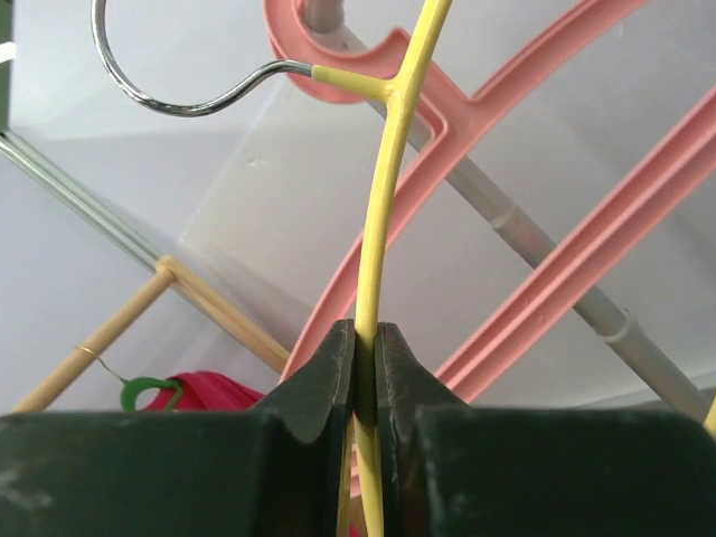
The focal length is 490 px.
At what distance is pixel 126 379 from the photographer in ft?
2.409

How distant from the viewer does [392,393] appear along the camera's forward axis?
88 mm

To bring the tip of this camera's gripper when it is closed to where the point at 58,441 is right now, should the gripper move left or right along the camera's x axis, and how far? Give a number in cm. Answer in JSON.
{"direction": "left", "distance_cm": 2.3}

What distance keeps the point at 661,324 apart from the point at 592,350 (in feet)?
0.303

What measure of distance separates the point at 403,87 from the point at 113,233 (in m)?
0.872

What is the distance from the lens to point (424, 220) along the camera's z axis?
59.6cm

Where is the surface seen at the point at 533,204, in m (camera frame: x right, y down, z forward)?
(0.190, -0.070, 0.518)

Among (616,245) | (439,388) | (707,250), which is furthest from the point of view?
(707,250)

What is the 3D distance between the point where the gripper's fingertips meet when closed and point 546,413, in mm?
116

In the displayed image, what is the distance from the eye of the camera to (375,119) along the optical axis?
21.12 inches

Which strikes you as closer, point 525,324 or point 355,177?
point 525,324

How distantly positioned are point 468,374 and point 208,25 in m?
0.496

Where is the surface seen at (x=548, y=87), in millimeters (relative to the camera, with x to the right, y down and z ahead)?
(176, -166, 439)

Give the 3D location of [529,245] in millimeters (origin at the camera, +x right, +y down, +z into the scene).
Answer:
(111, -15, 309)

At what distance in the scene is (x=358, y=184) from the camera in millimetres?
603

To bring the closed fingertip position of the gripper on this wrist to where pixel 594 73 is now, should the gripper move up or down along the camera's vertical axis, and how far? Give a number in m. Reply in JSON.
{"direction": "up", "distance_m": 0.190}

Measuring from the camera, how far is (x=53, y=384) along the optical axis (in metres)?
0.623

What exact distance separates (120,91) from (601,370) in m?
0.755

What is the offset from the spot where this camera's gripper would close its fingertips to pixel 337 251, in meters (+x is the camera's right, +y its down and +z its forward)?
(-0.030, -0.044, 0.546)

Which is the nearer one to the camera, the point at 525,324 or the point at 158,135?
the point at 525,324

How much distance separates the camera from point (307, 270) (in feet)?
2.467

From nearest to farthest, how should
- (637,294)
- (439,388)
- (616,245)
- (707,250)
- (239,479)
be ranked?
(239,479), (439,388), (616,245), (707,250), (637,294)

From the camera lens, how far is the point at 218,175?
70.2cm

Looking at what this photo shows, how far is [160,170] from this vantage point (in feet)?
2.460

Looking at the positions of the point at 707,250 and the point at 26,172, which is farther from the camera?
the point at 26,172

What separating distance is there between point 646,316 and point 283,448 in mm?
607

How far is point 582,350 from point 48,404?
68.7 cm
